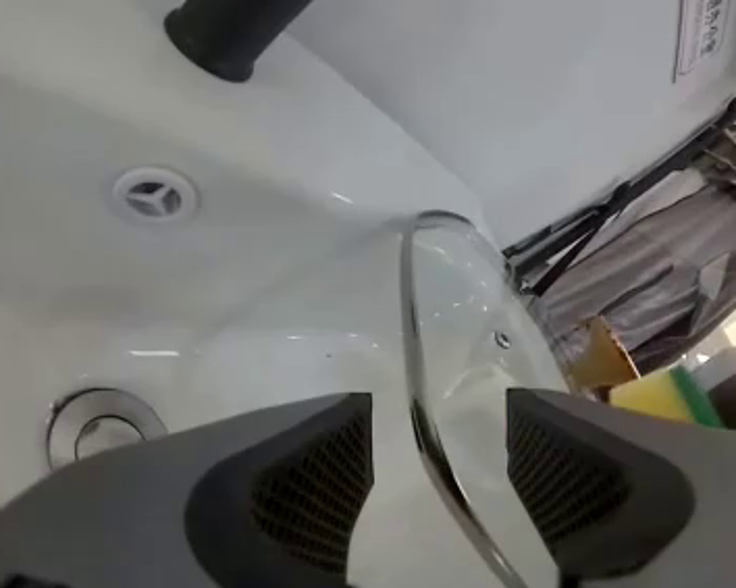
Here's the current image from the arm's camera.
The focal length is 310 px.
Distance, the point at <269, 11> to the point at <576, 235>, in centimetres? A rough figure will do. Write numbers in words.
sixty centimetres
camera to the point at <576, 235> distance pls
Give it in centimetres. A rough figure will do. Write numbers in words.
fifty centimetres
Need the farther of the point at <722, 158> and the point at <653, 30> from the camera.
the point at <722, 158>
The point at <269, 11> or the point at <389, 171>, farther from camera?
the point at <389, 171>
